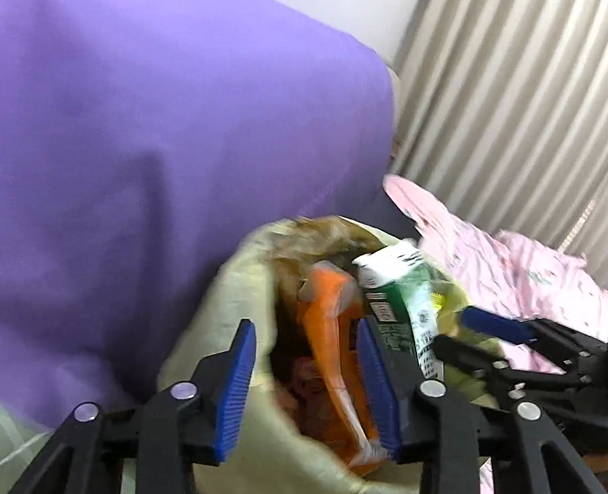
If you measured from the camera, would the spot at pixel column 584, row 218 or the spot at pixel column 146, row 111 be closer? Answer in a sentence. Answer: That's the spot at pixel column 146, row 111.
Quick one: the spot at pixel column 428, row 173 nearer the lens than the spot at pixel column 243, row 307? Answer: Nope.
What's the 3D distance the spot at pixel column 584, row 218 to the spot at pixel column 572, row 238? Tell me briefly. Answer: Estimated: 0.5 feet.
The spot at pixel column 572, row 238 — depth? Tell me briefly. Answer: Around 5.1 feet.
